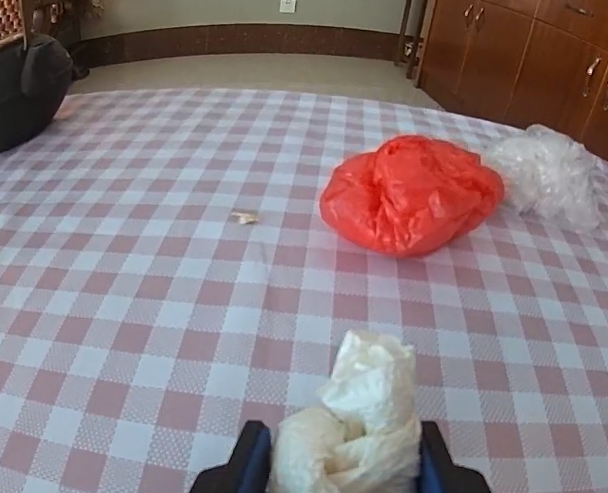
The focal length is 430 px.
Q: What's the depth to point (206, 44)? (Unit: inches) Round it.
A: Approx. 90 inches.
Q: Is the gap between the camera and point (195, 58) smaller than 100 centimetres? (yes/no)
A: No.
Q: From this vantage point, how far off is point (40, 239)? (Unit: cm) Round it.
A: Approx. 21 centimetres.
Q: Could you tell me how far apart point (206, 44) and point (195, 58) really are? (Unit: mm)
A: Approx. 102 millimetres.
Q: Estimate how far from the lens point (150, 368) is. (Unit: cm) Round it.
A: Approx. 15 centimetres.
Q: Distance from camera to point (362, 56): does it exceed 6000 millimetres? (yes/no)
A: No.
